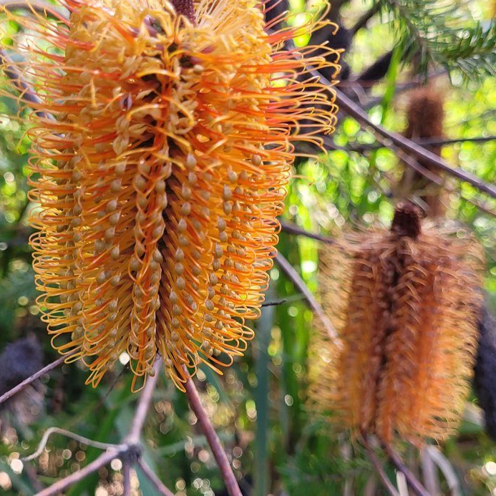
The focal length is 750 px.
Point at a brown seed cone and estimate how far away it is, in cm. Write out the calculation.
Location: (399, 329)
Endpoints: (386, 443), (414, 207)
Span in the image = √((414 - 386)² + (443 - 207)²) = 238 px
Actual span ≈ 12.4 cm
Distance = focal length × actual span / span in the image = 750 × 12.4 / 238 = 39.1 cm
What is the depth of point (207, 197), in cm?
26.4
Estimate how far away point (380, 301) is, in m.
0.39
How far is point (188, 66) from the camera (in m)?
0.26
